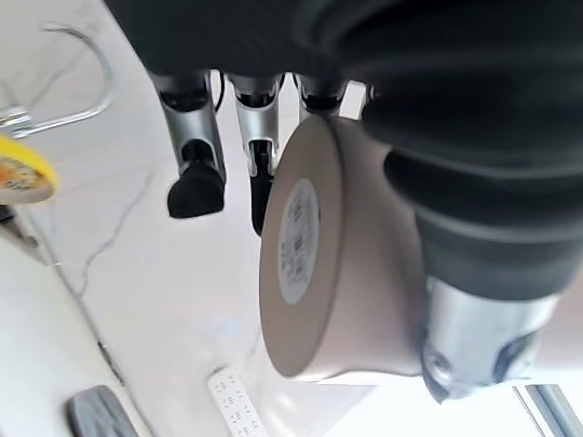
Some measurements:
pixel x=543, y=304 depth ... 0.063 metres
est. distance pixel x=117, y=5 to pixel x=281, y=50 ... 0.032 metres
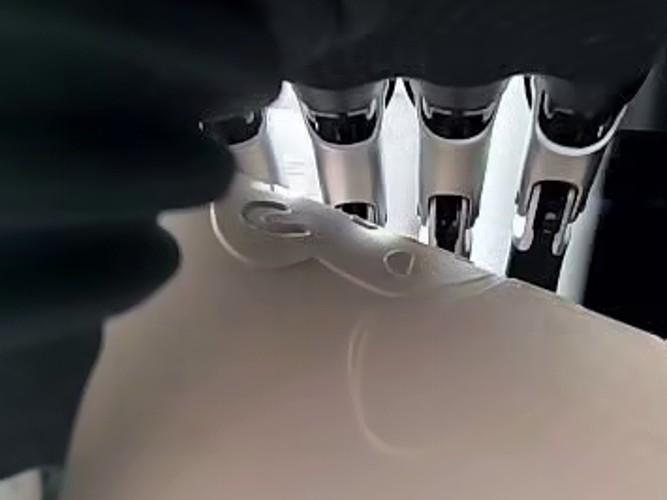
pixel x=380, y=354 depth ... 0.092 metres
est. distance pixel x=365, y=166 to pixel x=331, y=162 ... 0.009 metres
